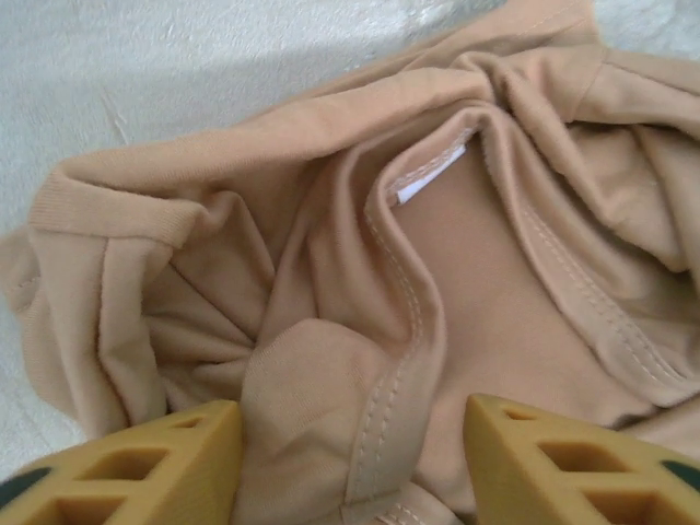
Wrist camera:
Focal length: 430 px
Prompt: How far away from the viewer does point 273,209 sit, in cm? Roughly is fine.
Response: Around 12 cm.

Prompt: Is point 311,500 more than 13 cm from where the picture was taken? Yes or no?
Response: no

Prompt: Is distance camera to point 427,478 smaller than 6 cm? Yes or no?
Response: no

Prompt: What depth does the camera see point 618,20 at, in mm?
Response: It's about 153 mm away.

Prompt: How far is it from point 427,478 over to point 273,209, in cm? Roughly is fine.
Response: Close to 8 cm.

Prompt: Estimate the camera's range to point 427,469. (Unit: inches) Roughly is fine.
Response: The depth is 5 in.

